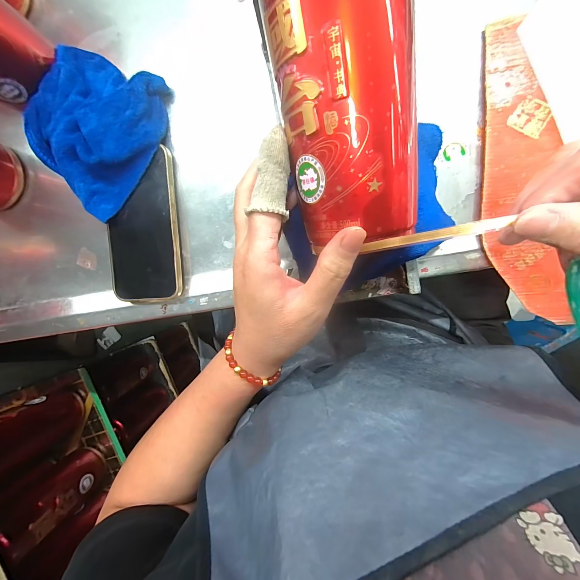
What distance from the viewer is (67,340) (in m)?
0.966

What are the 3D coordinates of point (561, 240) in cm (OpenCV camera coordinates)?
(12.7, -2.3, 12.6)

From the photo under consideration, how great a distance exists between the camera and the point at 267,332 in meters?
0.180

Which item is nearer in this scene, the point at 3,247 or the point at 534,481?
the point at 534,481

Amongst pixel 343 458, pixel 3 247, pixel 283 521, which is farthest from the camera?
pixel 3 247

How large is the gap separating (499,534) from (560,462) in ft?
0.186

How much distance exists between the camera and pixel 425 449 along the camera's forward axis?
0.531 ft

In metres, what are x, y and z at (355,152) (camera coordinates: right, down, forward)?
(0.036, -0.075, 0.148)

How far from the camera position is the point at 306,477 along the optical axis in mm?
152

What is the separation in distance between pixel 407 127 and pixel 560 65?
0.629 ft

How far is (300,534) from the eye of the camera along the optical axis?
5.23 inches

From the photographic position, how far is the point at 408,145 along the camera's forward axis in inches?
6.57

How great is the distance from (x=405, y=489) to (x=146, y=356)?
70.3 cm

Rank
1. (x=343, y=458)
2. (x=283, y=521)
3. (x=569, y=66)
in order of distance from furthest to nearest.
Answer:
(x=569, y=66) > (x=343, y=458) > (x=283, y=521)

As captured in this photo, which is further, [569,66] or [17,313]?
[17,313]

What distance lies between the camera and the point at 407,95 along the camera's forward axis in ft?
0.514

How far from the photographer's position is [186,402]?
0.783ft

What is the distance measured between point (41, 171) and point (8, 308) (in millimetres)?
167

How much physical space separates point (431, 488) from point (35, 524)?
0.530 meters

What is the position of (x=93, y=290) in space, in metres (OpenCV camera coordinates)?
(-0.223, 0.001, 0.307)

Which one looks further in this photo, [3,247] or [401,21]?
[3,247]

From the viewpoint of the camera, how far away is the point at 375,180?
152 millimetres

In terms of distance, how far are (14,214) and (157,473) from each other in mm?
323
